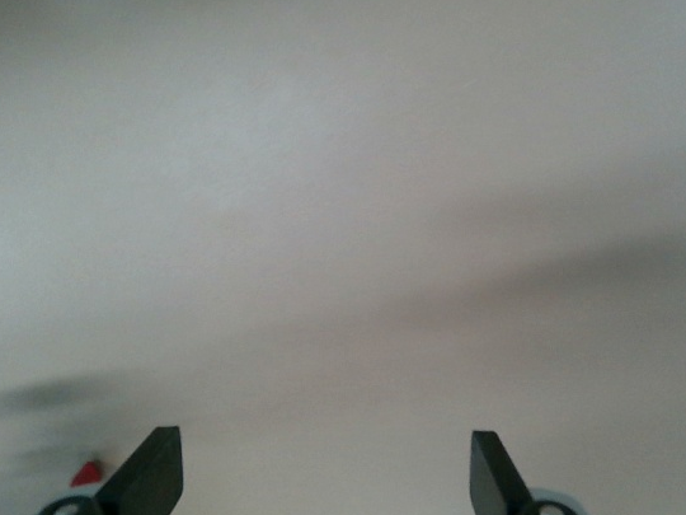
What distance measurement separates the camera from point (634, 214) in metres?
0.418

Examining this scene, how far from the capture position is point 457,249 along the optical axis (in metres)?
0.454

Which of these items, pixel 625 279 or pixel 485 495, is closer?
pixel 485 495

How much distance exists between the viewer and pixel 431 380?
0.488 meters

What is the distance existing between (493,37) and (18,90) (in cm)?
45.6

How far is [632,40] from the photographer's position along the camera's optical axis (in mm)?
389

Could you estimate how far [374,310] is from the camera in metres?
0.482

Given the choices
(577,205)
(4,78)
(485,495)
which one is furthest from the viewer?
(4,78)

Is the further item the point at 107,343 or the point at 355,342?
the point at 107,343

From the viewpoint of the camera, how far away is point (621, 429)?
46.5 cm

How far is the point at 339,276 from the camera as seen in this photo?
0.480 m

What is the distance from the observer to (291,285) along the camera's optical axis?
491 millimetres

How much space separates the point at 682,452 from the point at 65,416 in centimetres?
66.0

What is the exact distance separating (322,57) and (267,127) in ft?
0.262

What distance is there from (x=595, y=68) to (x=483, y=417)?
0.338 metres

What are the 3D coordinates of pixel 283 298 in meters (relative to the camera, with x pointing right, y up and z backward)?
(-0.058, -0.041, -0.495)

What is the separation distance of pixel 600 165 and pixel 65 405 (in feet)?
2.018

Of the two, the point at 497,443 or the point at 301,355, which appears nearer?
the point at 497,443

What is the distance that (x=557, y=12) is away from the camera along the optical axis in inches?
15.54

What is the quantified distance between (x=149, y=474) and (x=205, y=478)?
0.487 metres

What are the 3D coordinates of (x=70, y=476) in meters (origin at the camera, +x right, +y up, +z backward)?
(-0.326, -0.262, -0.595)

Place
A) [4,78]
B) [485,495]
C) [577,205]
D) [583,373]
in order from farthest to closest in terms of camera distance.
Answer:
[4,78] → [583,373] → [577,205] → [485,495]

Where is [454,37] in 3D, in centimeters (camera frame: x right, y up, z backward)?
(9.5, 18.7, -41.3)
